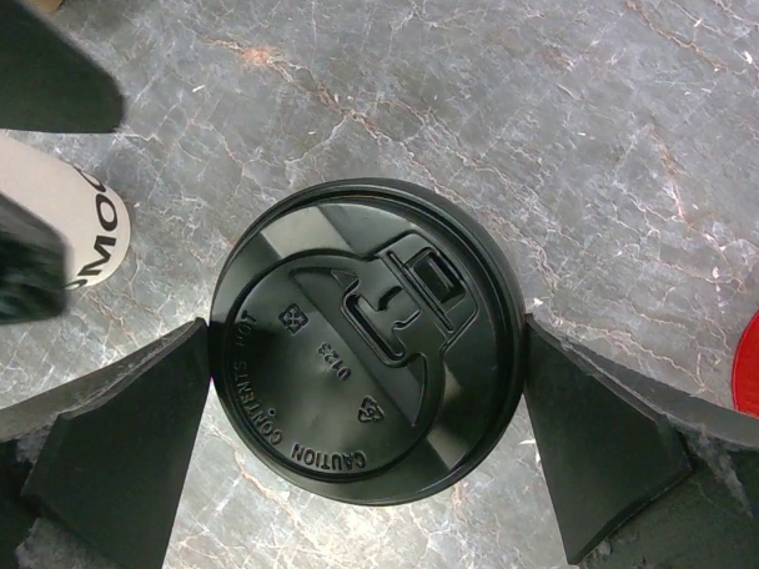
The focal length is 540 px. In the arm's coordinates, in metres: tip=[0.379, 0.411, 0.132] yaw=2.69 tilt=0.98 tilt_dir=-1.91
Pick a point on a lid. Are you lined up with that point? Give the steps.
Lid: pixel (366, 313)
Spot straight below the gripper: (363, 331)
Error right in the image ≈ 0.003 m
Error up in the image ≈ 0.005 m
Image right, in the arm's axes = (cos(yaw), sin(yaw)) = (cos(2.69), sin(2.69)) = (-0.900, 0.436)
Image up, in the arm's axes = (-sin(yaw), cos(yaw)) = (-0.436, -0.900)
Move = error right × image right + error up × image up = 0.003 × (-0.900, 0.436) + 0.005 × (-0.436, -0.900) = (-0.005, -0.003) m
Goal = tip + move = (0.379, 0.411) + (-0.005, -0.003) = (0.374, 0.408) m
Length of the move = √((-0.005)² + (-0.003)²) = 0.006 m
Lined up (within 0.02 m)? 0.006 < 0.02, so yes
